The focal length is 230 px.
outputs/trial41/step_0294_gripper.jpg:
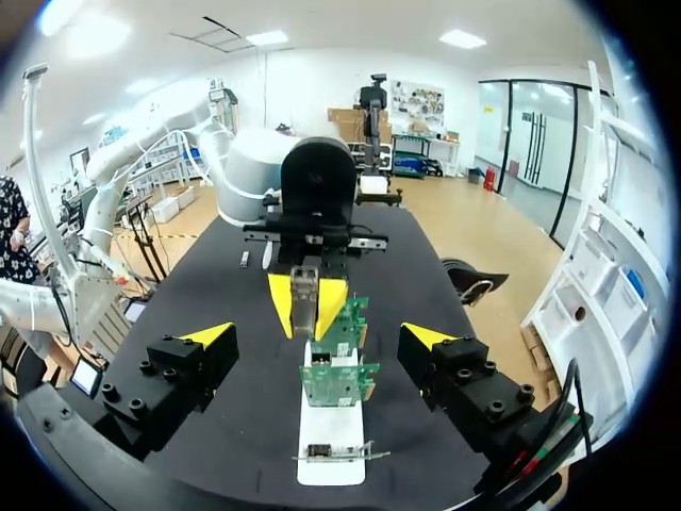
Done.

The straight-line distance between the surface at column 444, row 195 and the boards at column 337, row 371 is 11.4 feet.
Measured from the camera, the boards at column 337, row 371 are 0.5 feet away.
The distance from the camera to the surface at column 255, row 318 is 1.2 feet.
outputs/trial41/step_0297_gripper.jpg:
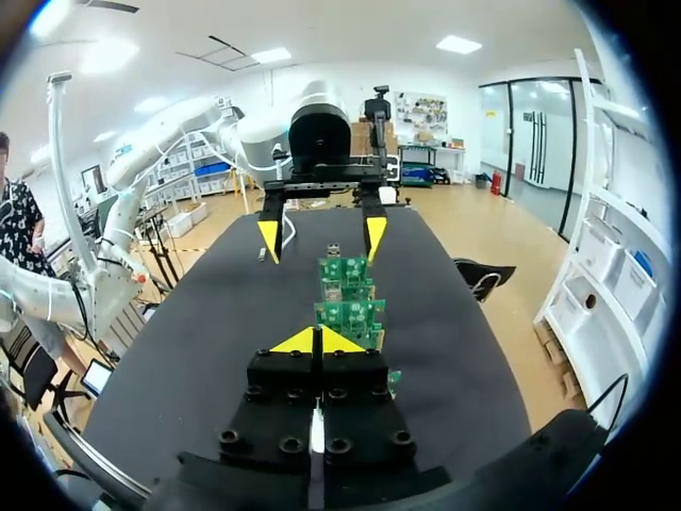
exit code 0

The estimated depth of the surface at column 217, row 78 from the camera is 10.8 feet.
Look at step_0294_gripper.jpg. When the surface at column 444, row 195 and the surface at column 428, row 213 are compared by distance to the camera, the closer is the surface at column 428, row 213.
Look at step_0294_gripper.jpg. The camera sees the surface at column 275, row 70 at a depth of 10.0 feet.
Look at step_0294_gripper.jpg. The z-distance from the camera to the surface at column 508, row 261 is 5.4 feet.
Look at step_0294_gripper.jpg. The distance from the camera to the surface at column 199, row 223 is 8.1 feet.
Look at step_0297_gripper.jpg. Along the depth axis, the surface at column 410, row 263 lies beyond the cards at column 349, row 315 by 1.0 feet.
